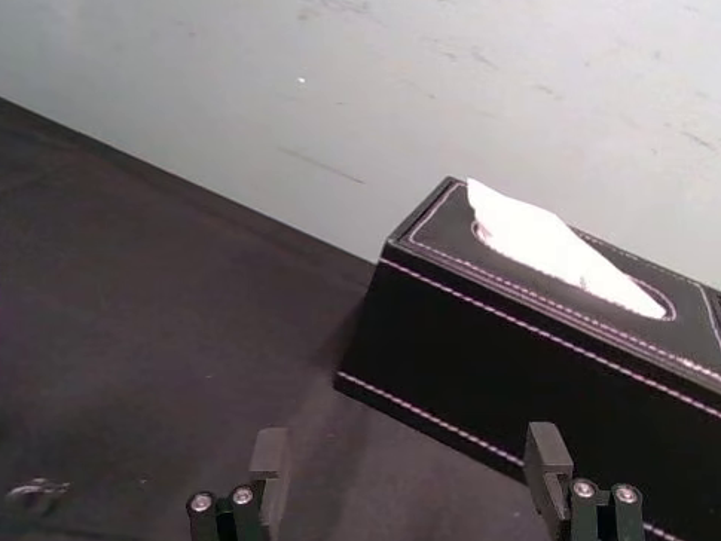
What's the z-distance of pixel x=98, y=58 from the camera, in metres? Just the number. 0.783
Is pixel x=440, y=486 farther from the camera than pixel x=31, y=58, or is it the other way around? pixel x=31, y=58
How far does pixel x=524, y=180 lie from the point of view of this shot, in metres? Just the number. 0.636
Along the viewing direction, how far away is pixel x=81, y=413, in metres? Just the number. 0.260
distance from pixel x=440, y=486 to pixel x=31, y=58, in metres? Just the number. 0.842
